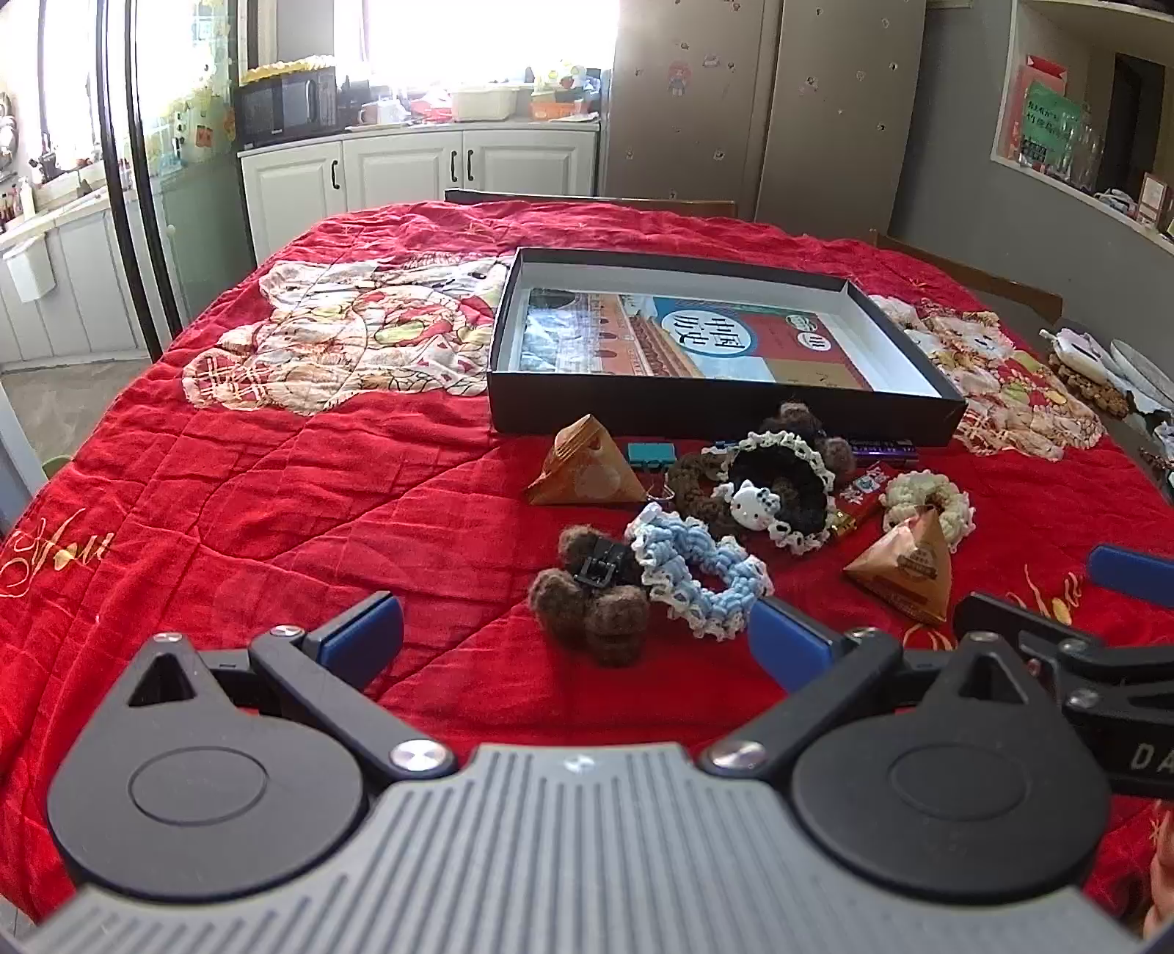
I need the 3D location of the fuzzy brown hair clip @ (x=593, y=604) in the camera's coordinate frame (x right, y down, z forward). What is it in centimetres?
(0.4, 5.0, 19.5)
